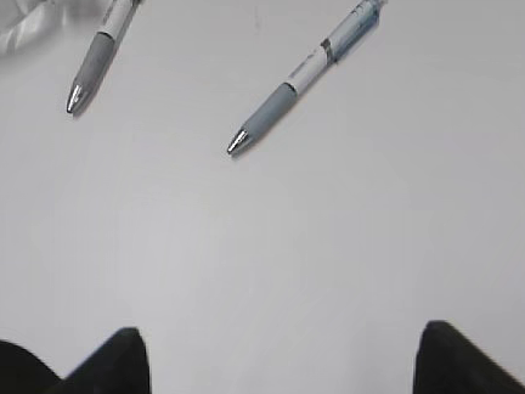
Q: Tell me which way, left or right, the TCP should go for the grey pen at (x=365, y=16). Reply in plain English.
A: I'd say right.
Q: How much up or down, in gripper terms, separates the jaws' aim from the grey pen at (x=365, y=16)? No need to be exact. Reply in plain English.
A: Shift 50 millimetres up to line up.
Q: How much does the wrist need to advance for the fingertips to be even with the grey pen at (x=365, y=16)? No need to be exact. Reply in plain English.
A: Around 288 millimetres to go.
